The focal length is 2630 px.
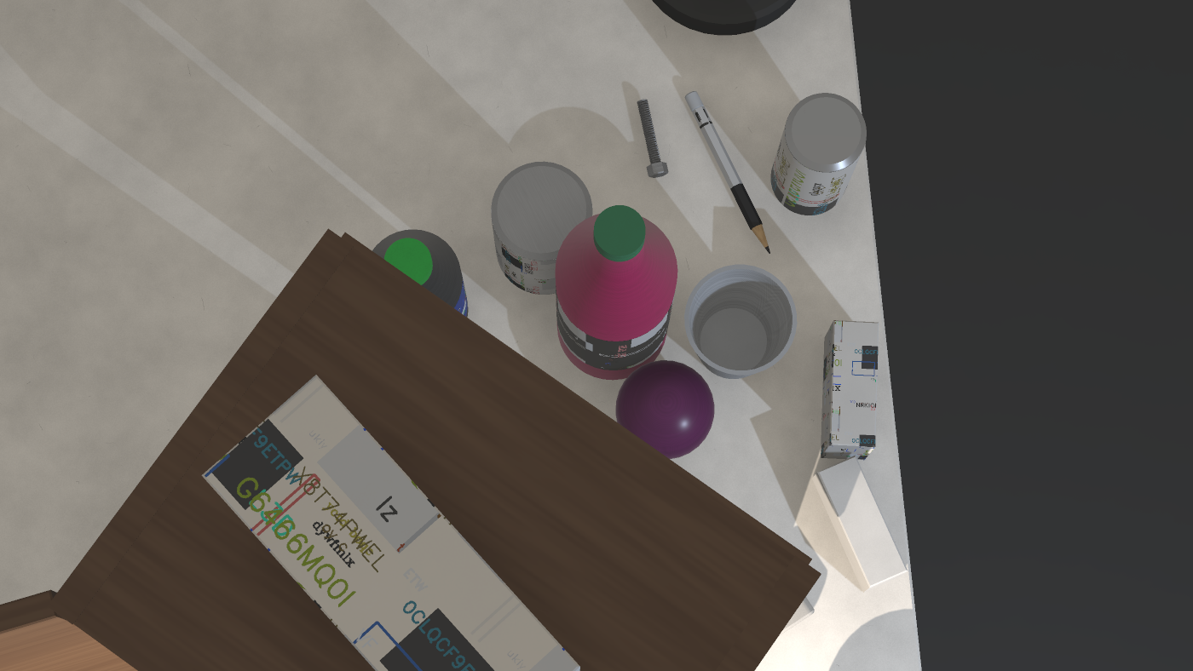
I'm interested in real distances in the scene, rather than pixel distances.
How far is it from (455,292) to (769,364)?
0.692 feet

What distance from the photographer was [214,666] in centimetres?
128.6

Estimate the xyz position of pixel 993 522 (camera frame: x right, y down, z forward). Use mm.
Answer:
(390, 184, 2583)

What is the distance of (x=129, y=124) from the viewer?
1834 mm

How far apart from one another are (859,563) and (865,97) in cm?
100.1

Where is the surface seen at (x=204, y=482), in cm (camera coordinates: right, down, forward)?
(-19.4, 7.3, 130.2)

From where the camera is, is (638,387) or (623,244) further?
(638,387)

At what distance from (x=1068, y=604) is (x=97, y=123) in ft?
3.83

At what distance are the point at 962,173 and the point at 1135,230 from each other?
182 mm

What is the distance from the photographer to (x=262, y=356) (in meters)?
1.31

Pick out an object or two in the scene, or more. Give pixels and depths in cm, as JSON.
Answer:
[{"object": "bottle", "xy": [614, 292], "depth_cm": 158.7}]

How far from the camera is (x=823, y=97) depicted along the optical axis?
1703 millimetres

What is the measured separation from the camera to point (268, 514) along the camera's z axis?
1.08 metres

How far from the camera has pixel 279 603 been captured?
4.238 ft

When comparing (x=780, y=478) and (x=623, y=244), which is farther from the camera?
(x=780, y=478)

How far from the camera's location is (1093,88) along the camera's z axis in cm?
266.3

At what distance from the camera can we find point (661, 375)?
174.4 cm
